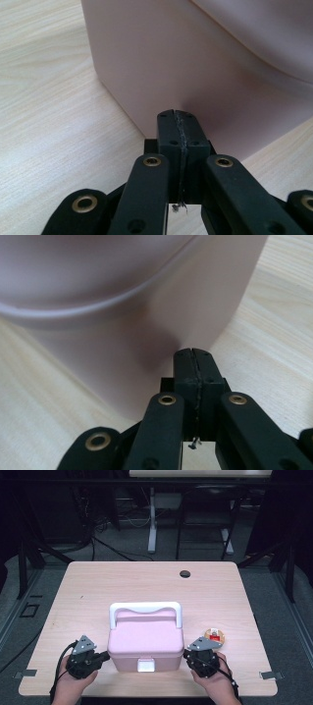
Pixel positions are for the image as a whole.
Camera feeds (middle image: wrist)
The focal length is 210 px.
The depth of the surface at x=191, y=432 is 8.2 cm.
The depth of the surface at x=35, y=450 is 14.9 cm.
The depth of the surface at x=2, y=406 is 16.5 cm.
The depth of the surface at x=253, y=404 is 6.8 cm.
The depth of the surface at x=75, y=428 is 15.4 cm.
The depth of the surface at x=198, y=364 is 9.2 cm.
